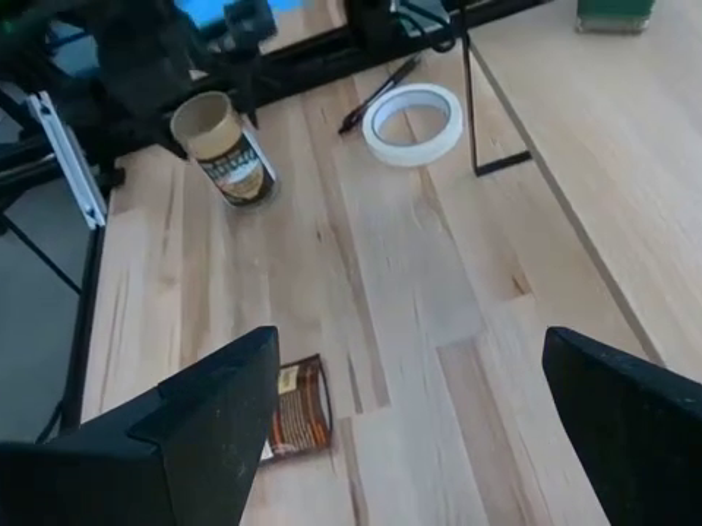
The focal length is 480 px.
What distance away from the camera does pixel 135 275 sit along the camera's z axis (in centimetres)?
49.8

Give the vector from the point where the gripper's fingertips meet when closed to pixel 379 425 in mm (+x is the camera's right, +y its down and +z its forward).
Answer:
(6, 103, 244)

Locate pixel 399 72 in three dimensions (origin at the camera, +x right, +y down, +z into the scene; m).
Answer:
(0.057, -0.218, 0.540)

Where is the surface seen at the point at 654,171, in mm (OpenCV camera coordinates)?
(155, -47, 234)

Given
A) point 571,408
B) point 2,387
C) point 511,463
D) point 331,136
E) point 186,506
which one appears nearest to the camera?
point 186,506

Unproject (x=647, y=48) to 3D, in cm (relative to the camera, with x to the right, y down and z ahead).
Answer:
(17.9, -12.9, 27.6)

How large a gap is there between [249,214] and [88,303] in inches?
7.41

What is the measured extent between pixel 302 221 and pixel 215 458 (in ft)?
1.341

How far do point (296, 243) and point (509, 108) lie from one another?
0.799 feet

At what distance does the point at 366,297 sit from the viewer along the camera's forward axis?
1.349ft

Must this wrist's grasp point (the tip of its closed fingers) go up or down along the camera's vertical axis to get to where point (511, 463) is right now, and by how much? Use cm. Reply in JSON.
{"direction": "down", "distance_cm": 11.8}

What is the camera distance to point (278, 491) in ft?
1.142

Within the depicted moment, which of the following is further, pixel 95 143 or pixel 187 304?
pixel 95 143

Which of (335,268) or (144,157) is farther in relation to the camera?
(144,157)

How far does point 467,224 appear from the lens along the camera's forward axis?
0.421 metres

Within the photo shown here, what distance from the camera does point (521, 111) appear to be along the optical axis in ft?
0.911

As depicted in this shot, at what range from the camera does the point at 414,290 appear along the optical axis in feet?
1.321

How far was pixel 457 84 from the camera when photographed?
0.511 m

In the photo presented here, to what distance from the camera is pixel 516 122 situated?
0.923 feet

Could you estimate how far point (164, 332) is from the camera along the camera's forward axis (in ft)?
1.477

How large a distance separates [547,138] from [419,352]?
188 mm

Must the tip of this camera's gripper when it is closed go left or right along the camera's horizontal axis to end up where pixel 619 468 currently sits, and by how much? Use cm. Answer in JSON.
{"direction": "right", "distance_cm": 3.0}

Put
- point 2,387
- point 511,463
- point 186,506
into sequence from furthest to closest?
point 2,387, point 511,463, point 186,506

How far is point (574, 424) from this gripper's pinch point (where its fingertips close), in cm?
3.6

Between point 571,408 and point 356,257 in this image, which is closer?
point 571,408

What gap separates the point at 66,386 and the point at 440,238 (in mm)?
377
